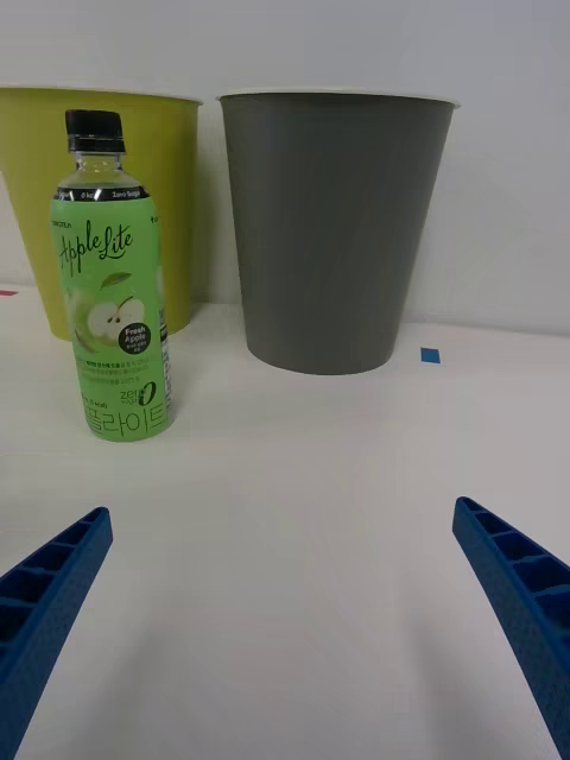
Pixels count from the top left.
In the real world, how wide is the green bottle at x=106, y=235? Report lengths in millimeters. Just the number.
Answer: 60
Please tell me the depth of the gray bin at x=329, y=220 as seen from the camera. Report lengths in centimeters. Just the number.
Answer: 36.7
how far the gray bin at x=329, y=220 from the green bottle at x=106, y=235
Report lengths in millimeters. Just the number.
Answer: 177
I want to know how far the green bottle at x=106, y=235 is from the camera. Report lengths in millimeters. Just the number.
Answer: 265
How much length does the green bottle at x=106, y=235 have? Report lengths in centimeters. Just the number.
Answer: 20.6
